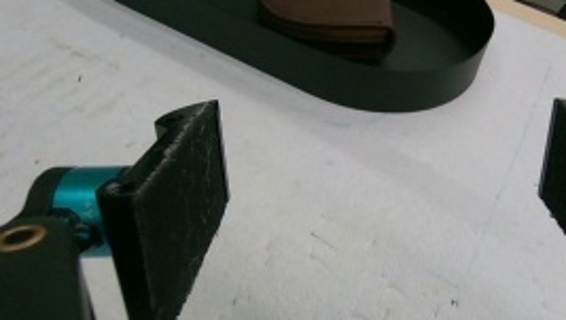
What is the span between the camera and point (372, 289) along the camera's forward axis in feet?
0.591

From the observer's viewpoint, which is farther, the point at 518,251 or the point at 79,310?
the point at 518,251

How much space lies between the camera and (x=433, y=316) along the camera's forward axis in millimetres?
172

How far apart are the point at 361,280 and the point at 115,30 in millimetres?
209

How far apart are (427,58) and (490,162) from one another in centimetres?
9.2

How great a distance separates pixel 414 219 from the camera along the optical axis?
0.204 meters

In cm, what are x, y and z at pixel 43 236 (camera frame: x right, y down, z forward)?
(-3.4, 1.1, 7.2)

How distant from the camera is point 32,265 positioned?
0.066 metres

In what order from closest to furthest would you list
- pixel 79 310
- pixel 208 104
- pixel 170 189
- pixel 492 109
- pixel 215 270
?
pixel 79 310 → pixel 170 189 → pixel 208 104 → pixel 215 270 → pixel 492 109

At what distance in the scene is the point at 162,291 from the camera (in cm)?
8.2

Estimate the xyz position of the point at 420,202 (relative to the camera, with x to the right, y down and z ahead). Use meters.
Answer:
(0.065, 0.020, 0.211)

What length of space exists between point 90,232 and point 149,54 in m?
0.208

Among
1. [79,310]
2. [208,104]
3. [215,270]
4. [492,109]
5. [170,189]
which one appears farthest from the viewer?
[492,109]

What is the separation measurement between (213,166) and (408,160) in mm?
146

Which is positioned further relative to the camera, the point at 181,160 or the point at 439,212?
the point at 439,212

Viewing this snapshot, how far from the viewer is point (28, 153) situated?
220 millimetres

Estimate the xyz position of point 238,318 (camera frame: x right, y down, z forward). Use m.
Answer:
(-0.015, 0.057, 0.171)

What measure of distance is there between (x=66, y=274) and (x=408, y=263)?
150 mm

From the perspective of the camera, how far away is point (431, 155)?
23.1 centimetres

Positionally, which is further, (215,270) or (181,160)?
(215,270)

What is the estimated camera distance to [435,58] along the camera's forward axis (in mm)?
292

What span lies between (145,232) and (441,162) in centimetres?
18.4

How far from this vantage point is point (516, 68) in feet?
0.960
